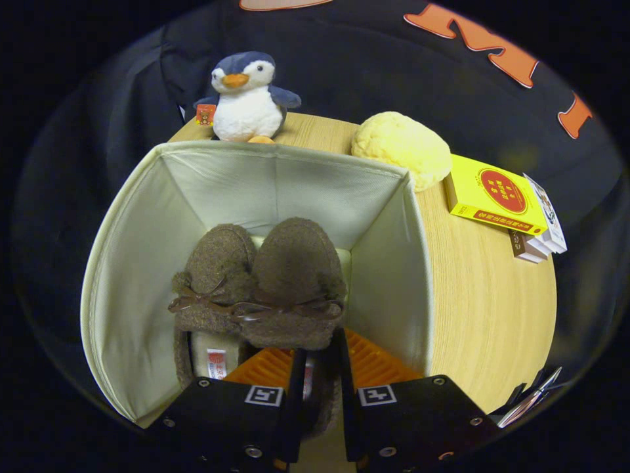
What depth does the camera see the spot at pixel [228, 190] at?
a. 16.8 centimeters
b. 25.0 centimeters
a.
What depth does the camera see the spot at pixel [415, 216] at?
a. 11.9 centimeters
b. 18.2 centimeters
a.
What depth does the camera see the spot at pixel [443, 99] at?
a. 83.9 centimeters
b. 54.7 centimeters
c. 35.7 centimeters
c.
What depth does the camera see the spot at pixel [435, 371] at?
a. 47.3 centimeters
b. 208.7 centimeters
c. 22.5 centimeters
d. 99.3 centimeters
c.
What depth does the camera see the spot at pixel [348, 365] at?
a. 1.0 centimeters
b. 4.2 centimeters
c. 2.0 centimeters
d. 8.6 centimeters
d.
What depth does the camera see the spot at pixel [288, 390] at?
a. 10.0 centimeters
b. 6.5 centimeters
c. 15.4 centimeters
b.
